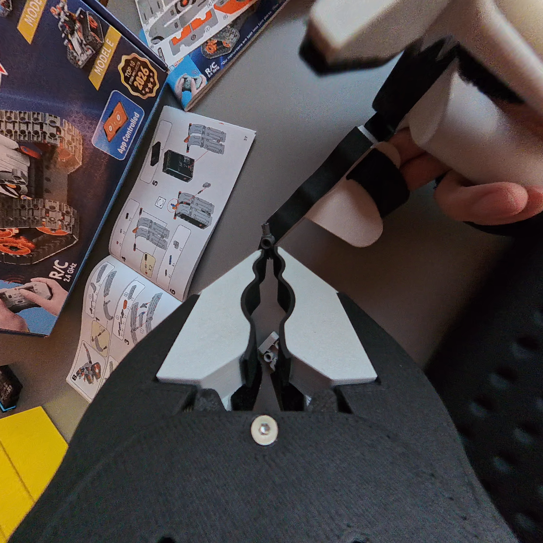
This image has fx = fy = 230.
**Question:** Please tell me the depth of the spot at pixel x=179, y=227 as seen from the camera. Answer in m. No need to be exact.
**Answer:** 0.24 metres

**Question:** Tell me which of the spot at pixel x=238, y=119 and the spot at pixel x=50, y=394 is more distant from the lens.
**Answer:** The spot at pixel x=50, y=394

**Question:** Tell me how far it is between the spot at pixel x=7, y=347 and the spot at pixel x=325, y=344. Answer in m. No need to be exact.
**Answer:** 0.51 metres

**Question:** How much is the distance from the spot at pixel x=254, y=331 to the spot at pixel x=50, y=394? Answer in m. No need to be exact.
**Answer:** 0.41 metres

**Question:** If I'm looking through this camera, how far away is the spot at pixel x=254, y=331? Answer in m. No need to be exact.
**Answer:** 0.08 metres

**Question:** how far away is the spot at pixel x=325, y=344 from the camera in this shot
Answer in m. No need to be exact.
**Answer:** 0.07 metres

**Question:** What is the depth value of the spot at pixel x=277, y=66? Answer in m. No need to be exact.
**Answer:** 0.21 metres

